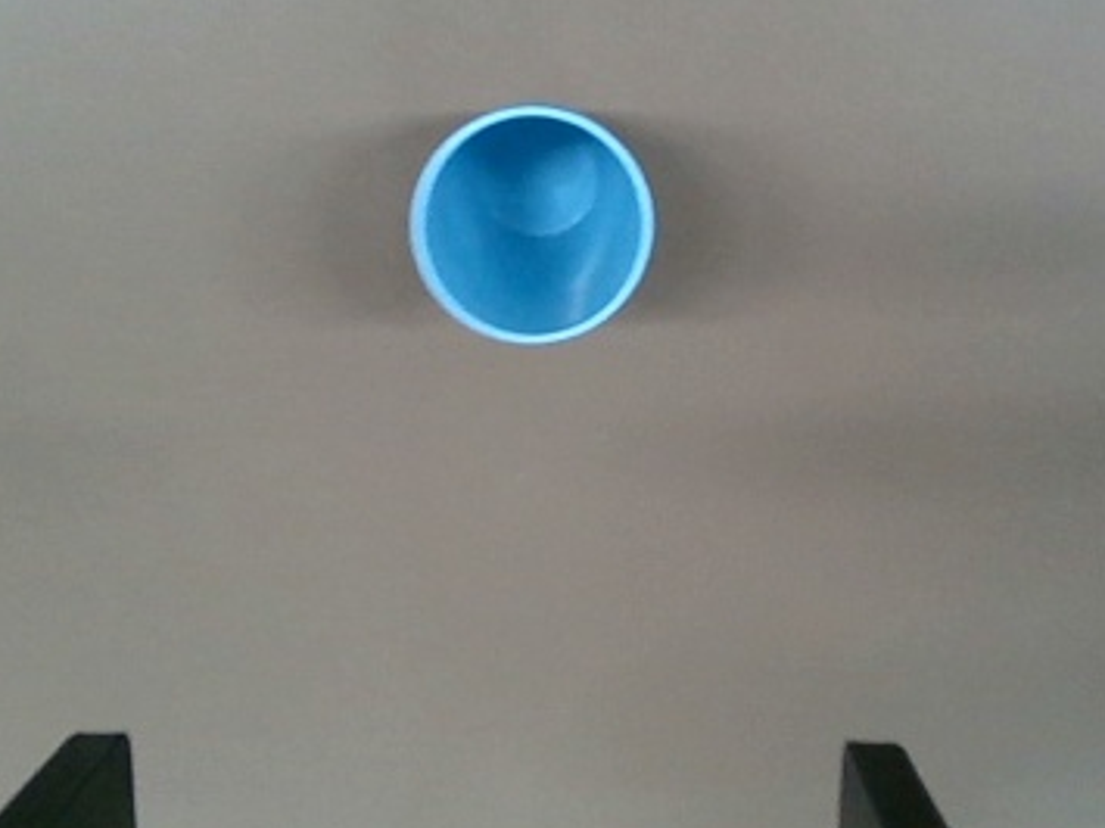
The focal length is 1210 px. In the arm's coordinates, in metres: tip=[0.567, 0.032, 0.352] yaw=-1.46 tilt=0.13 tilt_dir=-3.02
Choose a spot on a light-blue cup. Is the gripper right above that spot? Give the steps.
Light-blue cup: pixel (530, 207)
Going straight down, the gripper lands at: (537, 310)
Gap right in the image: about -0.003 m
Gap up in the image: about 0.025 m
Image right, in the arm's axes = (cos(yaw), sin(yaw)) = (cos(-1.46), sin(-1.46)) = (0.111, -0.994)
Image up, in the arm's axes = (-sin(yaw), cos(yaw)) = (0.994, 0.111)
Move = gap right * image right + gap up * image up = -0.003 * (0.111, -0.994) + 0.025 * (0.994, 0.111) = (0.025, 0.006) m
New position = tip + move = (0.567, 0.032) + (0.025, 0.006) = (0.592, 0.038) m
Length of the move = sqrt(0.025^2 + 0.006^2) = 0.026 m
Lined up (within 0.02 m)? 0.026 >= 0.02, so no
